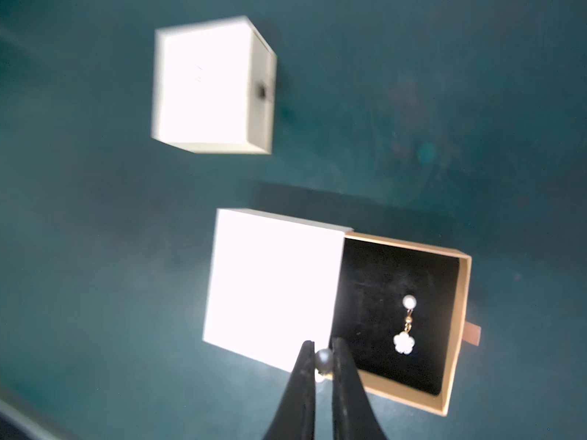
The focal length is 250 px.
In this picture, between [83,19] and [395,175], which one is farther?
[83,19]

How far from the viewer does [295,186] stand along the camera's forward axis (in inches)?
8.59

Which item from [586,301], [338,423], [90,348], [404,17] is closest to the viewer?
[338,423]

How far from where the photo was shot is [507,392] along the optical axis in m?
0.158

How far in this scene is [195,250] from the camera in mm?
257

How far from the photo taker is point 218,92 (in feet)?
0.680

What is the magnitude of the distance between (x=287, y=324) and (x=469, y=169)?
0.170 m

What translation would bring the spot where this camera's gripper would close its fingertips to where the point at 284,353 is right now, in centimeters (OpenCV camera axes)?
(-1.5, 4.0, 8.5)

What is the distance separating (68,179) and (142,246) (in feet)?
0.469

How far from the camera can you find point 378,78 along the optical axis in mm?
194

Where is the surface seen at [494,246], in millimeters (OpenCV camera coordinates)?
(142, 18, 162)

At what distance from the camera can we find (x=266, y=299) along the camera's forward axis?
0.188 meters

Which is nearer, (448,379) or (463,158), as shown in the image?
(448,379)

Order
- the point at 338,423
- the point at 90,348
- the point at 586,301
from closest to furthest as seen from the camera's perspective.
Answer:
1. the point at 338,423
2. the point at 586,301
3. the point at 90,348

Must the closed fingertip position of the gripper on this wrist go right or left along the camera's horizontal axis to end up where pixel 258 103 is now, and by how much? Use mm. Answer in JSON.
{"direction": "left", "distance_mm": 37}

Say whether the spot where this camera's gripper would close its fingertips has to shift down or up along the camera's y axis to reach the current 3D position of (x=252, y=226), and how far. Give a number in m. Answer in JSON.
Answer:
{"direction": "up", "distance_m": 0.045}

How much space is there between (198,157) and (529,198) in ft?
0.921

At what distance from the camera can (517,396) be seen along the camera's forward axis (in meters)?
0.156

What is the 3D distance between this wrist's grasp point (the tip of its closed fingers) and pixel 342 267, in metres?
0.097

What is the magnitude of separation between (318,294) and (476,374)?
0.123 m

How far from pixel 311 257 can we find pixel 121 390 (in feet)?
0.896

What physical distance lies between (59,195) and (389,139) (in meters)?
0.395

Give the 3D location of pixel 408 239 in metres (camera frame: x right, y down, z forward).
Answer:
(0.089, 0.014, 0.183)

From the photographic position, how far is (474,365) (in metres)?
0.165

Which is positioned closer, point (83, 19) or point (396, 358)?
point (396, 358)

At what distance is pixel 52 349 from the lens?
1.091 ft

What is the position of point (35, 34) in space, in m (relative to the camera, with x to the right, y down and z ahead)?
(-0.342, -0.231, 0.359)
